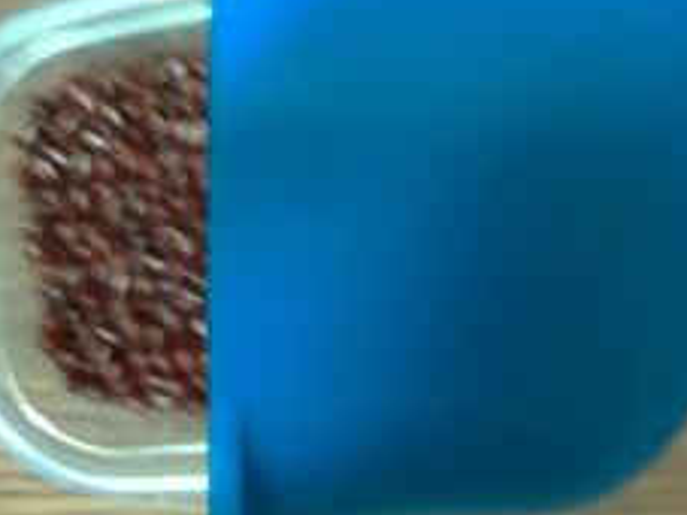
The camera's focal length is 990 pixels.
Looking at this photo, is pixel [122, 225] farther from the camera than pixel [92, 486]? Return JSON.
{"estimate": true}
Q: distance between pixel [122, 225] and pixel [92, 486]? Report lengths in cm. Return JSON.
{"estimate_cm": 7.0}
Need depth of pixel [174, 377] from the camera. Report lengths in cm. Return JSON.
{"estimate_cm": 25.4}
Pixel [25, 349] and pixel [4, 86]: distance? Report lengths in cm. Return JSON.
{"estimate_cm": 6.6}
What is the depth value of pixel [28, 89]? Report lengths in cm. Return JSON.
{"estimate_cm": 22.6}
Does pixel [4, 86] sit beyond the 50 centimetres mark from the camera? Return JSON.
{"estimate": false}
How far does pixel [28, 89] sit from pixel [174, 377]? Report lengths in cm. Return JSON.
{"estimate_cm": 8.1}
